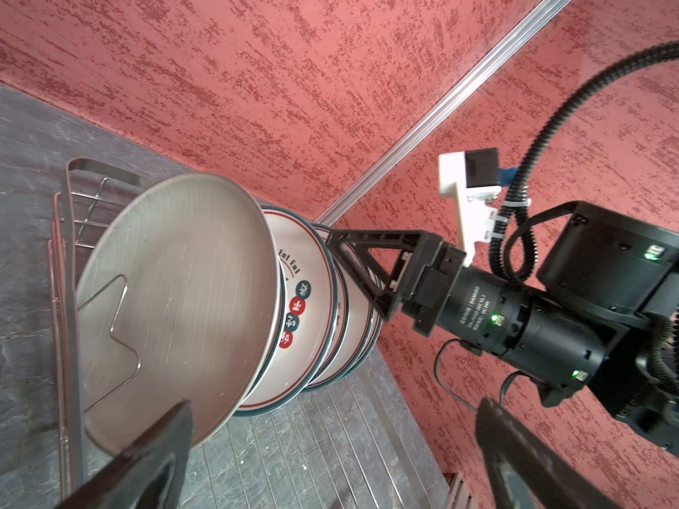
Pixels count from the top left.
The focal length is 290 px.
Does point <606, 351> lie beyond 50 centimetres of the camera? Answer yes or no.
No.
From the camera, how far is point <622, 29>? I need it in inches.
Close to 25.3 inches.
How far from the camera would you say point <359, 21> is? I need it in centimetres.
Looks like 52.2 centimetres.
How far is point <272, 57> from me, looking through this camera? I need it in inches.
The depth is 19.6 inches.
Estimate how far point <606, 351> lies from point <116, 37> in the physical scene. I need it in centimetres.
Best guess: 62.3 centimetres.
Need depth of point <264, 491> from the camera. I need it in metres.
0.312 metres or so.
